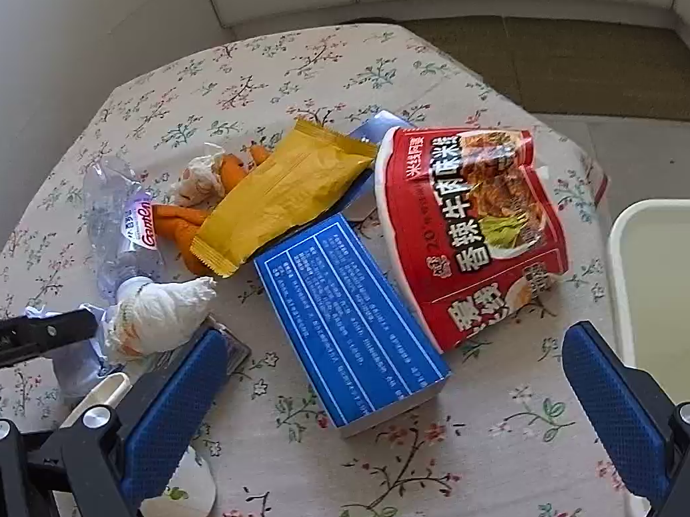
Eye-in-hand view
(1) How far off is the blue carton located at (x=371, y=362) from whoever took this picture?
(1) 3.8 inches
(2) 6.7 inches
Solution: 2
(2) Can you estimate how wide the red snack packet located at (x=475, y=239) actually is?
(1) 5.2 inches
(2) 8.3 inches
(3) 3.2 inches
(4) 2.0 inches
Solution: 3
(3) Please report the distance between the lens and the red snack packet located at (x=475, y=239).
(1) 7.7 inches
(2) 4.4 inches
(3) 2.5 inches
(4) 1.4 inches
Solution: 1
